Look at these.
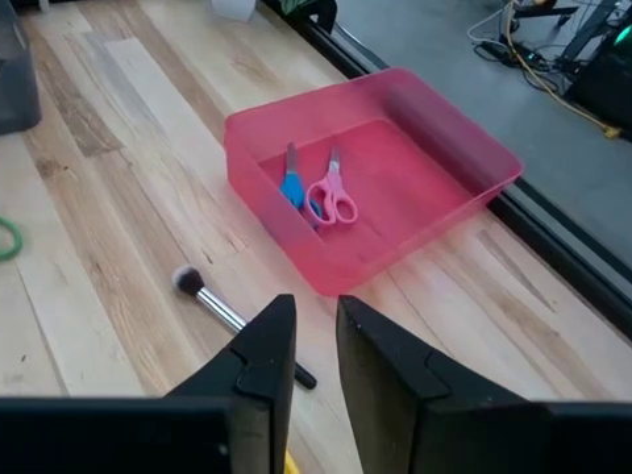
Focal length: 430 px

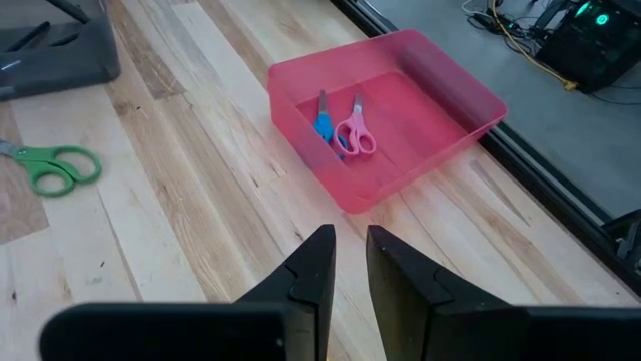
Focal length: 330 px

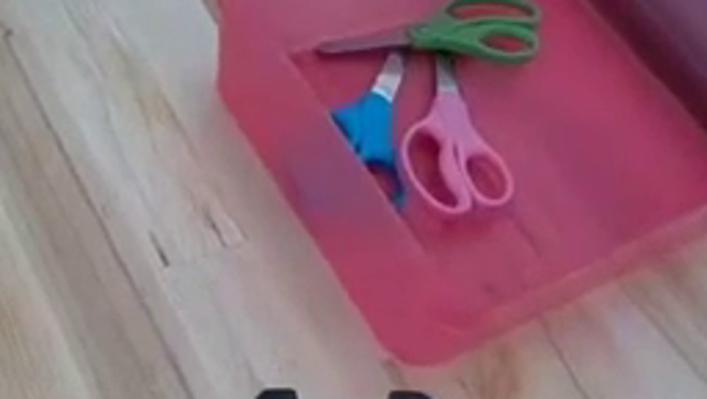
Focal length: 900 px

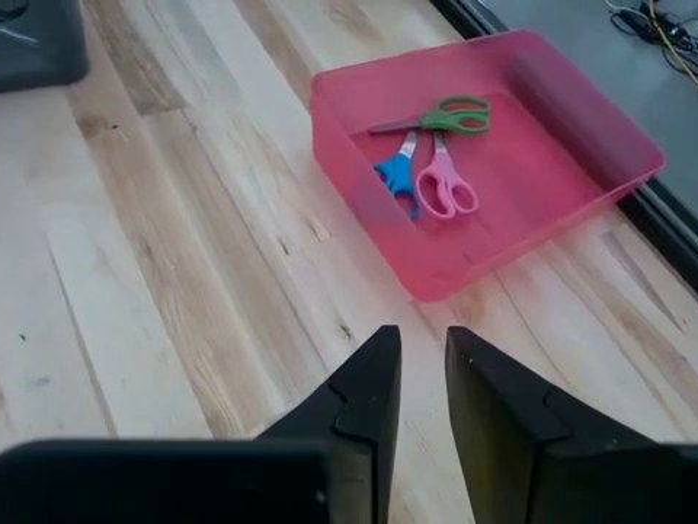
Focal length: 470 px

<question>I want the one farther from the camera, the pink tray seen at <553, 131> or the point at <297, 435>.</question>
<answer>The pink tray seen at <553, 131>.</answer>
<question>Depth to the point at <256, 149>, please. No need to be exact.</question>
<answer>40 cm.</answer>
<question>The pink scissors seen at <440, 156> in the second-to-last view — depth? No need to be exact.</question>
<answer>42 cm.</answer>
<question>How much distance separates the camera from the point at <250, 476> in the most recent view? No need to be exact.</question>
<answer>4 cm.</answer>
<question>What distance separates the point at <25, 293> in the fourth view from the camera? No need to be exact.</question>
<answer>30 cm.</answer>
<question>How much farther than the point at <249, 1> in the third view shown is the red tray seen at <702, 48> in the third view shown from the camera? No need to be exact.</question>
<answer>12 cm.</answer>
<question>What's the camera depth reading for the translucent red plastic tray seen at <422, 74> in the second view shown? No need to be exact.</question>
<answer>49 cm.</answer>
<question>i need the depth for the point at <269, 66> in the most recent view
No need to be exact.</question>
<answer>45 cm.</answer>
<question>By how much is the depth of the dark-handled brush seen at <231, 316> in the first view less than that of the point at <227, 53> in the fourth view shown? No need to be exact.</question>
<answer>11 cm.</answer>
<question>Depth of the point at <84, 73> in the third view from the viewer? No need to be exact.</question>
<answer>40 cm.</answer>
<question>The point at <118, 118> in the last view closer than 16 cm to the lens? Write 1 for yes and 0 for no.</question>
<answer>0</answer>
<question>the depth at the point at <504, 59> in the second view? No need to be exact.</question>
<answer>243 cm.</answer>
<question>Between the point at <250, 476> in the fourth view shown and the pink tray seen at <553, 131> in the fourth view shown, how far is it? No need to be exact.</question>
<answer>50 cm.</answer>
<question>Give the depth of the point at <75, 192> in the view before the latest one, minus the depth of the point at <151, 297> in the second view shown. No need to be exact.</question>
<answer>9 cm.</answer>
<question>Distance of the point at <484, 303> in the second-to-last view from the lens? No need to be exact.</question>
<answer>39 cm.</answer>
